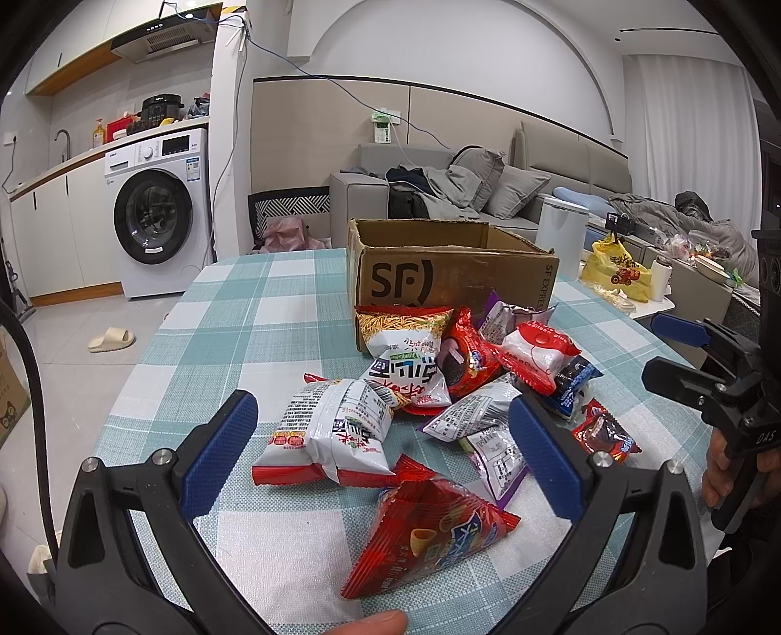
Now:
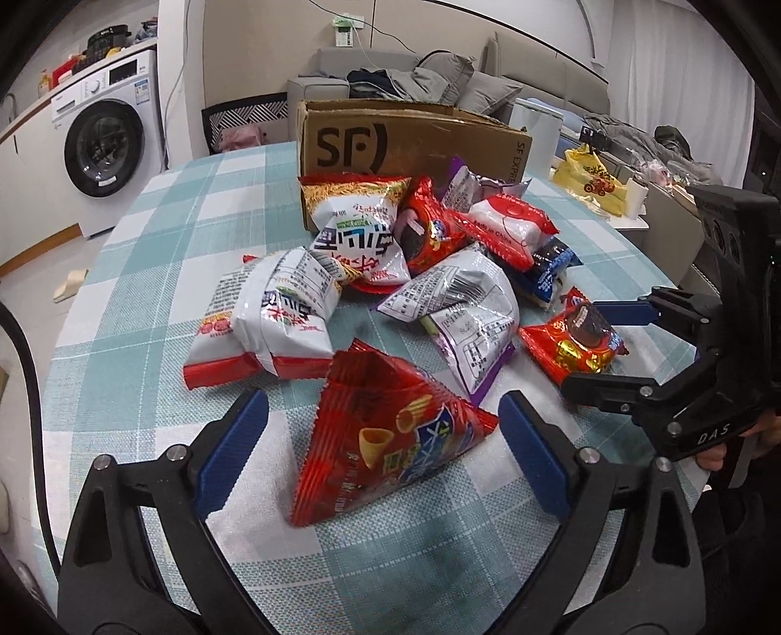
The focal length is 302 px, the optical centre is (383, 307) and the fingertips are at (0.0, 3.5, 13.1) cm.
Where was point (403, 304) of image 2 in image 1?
[445, 428]
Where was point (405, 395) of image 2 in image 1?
[447, 506]
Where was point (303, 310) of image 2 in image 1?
[365, 434]
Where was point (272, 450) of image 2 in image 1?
[328, 540]
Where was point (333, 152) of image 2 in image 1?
[386, 285]
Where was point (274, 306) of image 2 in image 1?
[343, 432]
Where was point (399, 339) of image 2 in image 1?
[439, 454]
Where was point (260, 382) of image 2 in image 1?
[319, 485]
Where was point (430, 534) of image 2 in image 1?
[456, 607]
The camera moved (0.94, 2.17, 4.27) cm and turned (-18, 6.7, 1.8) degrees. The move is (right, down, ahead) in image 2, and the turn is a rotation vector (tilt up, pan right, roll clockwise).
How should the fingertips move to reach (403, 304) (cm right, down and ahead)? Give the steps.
Match in image 1: (445, 428)
Lens distortion: too large to triangulate
Depth by eye ~ 19.1 cm
Right of the camera = (x - centre x) * depth / focal length = (403 - 383) * 19.1 / 302 = 1.3 cm
Down from the camera = (y - centre y) * depth / focal length = (304 - 307) * 19.1 / 302 = -0.2 cm
From the fingertips = (right, down, depth) - fingertips = (1.3, -0.2, 19.1) - (0.0, 3.5, 13.1) = (1.3, -3.7, 6.0) cm
Between the fingers? no
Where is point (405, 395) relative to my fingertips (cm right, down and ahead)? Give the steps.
Match in image 1: (447, 506)
Lens distortion: too large to triangulate
Depth by eye ~ 10.2 cm
Right of the camera = (x - centre x) * depth / focal length = (405 - 383) * 10.2 / 302 = 0.7 cm
Down from the camera = (y - centre y) * depth / focal length = (395 - 307) * 10.2 / 302 = 3.0 cm
From the fingertips = (right, down, depth) - fingertips = (0.7, 3.0, 10.2) - (0.0, 3.5, 13.1) = (0.7, -0.5, -2.9) cm
Between the fingers? maybe
